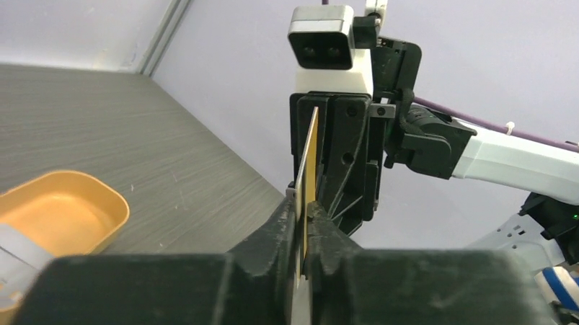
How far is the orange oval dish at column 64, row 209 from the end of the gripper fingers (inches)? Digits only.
14.5
